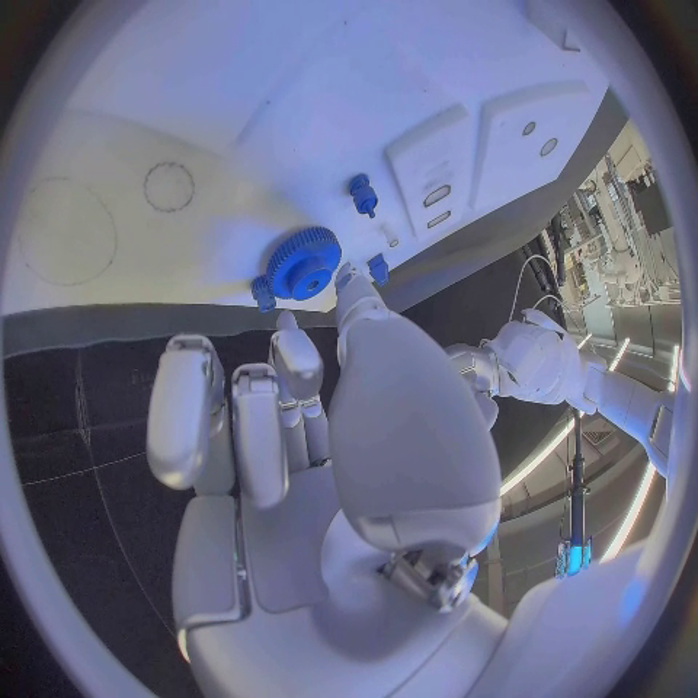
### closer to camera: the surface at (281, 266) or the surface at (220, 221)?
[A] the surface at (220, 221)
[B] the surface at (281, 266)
[A]

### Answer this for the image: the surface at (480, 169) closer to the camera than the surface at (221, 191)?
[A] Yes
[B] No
[B]

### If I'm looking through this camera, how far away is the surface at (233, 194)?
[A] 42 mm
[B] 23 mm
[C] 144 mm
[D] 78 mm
[D]

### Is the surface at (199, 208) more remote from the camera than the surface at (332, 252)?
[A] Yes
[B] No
[B]

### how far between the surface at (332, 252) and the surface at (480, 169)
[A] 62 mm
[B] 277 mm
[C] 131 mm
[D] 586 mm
[C]

